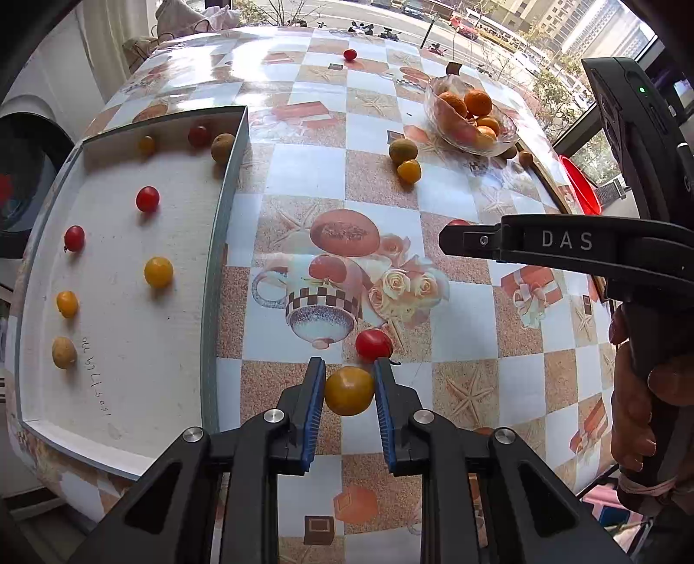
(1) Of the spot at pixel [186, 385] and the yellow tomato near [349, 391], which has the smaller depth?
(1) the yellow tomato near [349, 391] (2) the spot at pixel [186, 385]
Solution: 1
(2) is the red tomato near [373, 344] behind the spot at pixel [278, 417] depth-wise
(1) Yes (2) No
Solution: 1
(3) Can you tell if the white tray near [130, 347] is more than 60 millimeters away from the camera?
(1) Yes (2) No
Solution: 1
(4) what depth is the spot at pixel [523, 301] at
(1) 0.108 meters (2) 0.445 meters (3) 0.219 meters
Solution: 3
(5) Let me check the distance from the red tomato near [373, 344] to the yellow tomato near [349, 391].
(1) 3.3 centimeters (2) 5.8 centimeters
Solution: 2
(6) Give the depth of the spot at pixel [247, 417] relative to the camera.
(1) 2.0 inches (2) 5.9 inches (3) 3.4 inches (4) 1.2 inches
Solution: 2
